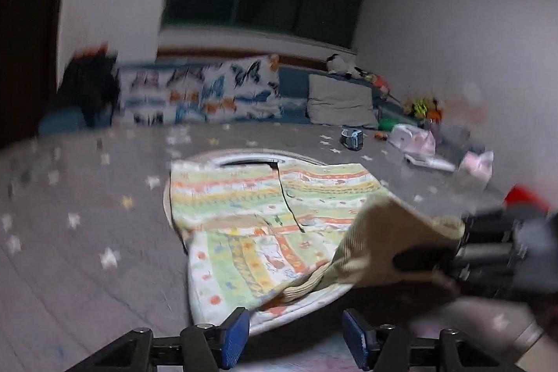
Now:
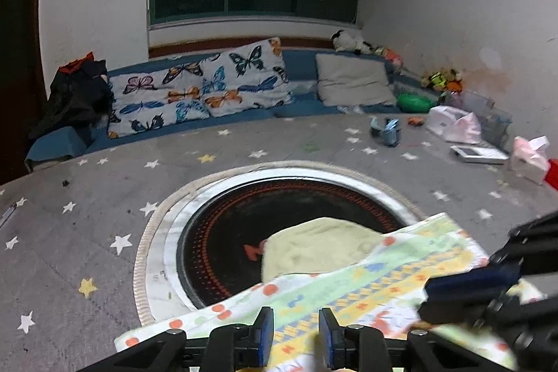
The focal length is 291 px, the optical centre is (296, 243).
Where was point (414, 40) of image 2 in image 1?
[403, 70]
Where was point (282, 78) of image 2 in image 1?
[275, 93]
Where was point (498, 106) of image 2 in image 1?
[473, 137]
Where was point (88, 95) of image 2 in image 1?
[97, 84]
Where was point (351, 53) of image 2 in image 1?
[341, 76]
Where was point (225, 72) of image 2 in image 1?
[225, 81]
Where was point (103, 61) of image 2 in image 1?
[115, 57]
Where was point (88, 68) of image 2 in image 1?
[100, 62]
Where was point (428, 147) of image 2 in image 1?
[386, 154]
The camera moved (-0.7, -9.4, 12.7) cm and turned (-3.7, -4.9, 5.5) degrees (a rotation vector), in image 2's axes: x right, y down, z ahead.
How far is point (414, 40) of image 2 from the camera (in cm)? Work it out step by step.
Same point in image 1: (403, 70)
Lens distortion: too large to triangulate
Depth by eye ≈ 191.3 cm
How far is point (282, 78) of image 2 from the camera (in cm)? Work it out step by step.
Same point in image 1: (275, 93)
Lens distortion: too large to triangulate
Depth by eye ≈ 171.3 cm
